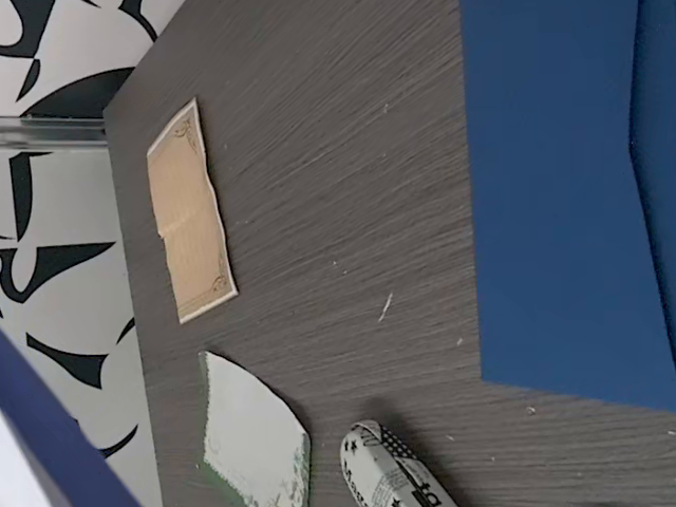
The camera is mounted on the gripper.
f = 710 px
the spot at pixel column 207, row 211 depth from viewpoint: 69 cm
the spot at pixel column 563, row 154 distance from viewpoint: 40 cm
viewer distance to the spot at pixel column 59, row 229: 89 cm
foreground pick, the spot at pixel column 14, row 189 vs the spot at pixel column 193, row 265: the spot at pixel column 193, row 265
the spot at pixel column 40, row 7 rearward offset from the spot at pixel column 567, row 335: 26 cm
